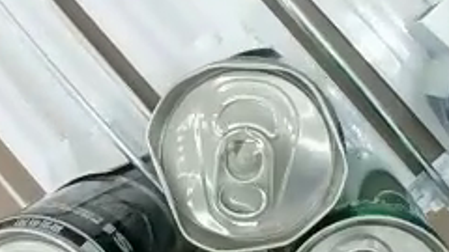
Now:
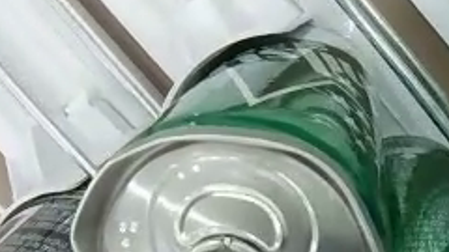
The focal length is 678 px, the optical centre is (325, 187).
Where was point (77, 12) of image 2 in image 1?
[99, 60]
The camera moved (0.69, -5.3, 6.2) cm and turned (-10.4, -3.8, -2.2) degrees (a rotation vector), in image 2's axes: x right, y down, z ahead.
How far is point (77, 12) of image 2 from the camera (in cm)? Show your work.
In image 1: (99, 60)
Lens distortion: too large to triangulate
Depth by eye ≈ 22.7 cm
